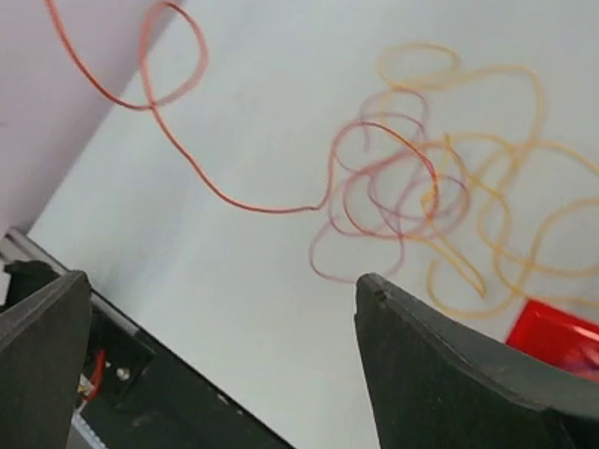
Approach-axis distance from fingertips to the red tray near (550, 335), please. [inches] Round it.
About 4 in
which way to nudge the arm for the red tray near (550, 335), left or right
Right
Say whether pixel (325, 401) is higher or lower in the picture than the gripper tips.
Lower
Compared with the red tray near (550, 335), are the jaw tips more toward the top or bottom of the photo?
Top
